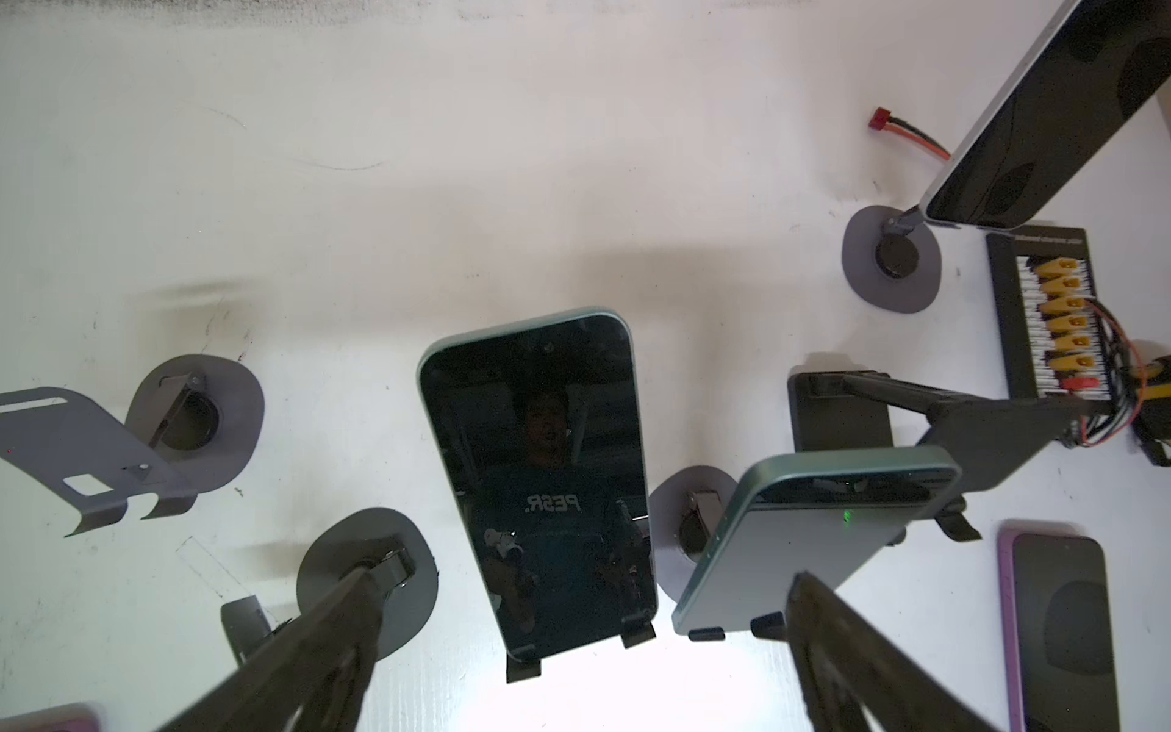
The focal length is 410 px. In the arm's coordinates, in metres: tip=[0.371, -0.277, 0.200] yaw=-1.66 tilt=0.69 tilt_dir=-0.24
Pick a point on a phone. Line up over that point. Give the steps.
Phone: at (538, 482)
Where the gripper would land: (560, 542)
Gap right in the picture ≈ -0.010 m
Gap up in the picture ≈ 0.022 m
Picture right, in the arm's axes = (cos(yaw), sin(yaw)) = (cos(-1.66), sin(-1.66)) = (-0.089, -0.996)
Picture up, in the arm's axes = (-sin(yaw), cos(yaw)) = (0.996, -0.089)
Move = gap right × picture right + gap up × picture up = -0.010 × (-0.089, -0.996) + 0.022 × (0.996, -0.089) = (0.023, 0.008) m
Goal = tip + move = (0.371, -0.277) + (0.023, 0.008) = (0.394, -0.269) m
Distance to move = √(0.023² + 0.008²) = 0.024 m
Lined up to begin with (within 0.02 m)? 0.024 ≥ 0.02, so no
